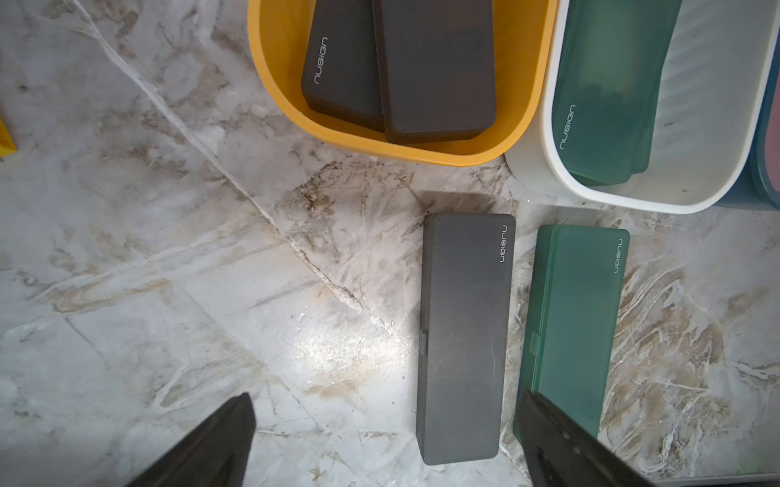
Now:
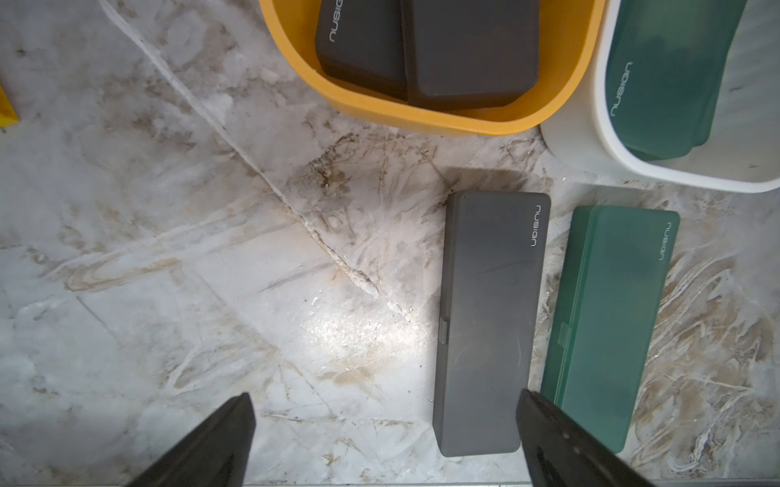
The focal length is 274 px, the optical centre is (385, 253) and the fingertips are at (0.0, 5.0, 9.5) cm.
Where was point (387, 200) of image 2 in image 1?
[369, 221]
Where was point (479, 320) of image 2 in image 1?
[456, 332]
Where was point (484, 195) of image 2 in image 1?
[456, 217]
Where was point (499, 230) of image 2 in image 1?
[471, 248]
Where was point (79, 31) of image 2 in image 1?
[80, 70]
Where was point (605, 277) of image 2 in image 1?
[568, 290]
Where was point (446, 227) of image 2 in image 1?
[424, 245]
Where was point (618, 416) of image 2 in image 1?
[589, 420]
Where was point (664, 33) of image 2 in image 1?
[600, 82]
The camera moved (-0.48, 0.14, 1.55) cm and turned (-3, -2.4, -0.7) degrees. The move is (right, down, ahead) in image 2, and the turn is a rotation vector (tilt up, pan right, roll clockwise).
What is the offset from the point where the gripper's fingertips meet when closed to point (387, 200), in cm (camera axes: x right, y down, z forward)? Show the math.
Match in image 1: (369, 221)
Lens distortion: small
Without the rotation = (369, 221) rotated by (3, 2.4, 0.7) degrees = (381, 206)
Parallax in x = 381 - 387 = -6 px, too small to triangulate
Depth by eye: about 20.2 cm
Right of the camera: about 0.2 cm
Down from the camera: about -3.7 cm
Offset = (right, down, depth) - fingertips = (0.2, -3.7, 20.2) - (0.0, 5.0, 9.5) = (0.2, -8.7, 10.7) cm
Between the fingers? no
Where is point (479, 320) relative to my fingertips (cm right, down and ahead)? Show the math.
Match in image 1: (456, 332)
Lens distortion: small
Without the rotation = (456, 332) rotated by (3, 2.4, 0.7) degrees = (466, 318)
Parallax in x = 466 - 479 = -13 px
Pixels from centre = 466 - 385 = 81 px
Depth = (focal length * move right - pixels from centre * move ahead) / parallax = (274 * (-0.48) - 81 * 1.55) / (-13) = (-131.52 - 125.55) / (-13) = -257.07 / (-13) = 19.8 cm
Right of the camera: about 6.8 cm
Down from the camera: about 4.6 cm
Offset = (right, down, depth) - fingertips = (6.8, 4.6, 19.8) - (0.0, 5.0, 9.5) = (6.8, -0.4, 10.3) cm
Between the fingers? no
